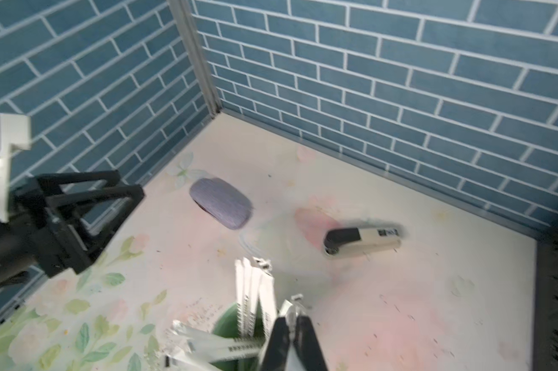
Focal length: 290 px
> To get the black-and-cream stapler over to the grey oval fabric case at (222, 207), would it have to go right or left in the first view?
left
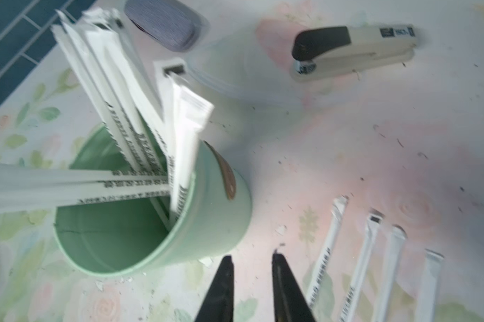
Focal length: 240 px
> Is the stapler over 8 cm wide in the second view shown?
No.
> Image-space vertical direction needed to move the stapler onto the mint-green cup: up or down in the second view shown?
down
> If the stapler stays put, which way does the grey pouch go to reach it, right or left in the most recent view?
right
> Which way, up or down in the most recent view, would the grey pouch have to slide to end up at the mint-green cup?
down
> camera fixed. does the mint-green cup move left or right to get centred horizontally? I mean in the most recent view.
right
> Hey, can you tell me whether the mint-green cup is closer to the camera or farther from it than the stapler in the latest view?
closer
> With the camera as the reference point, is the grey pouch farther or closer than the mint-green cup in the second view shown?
farther
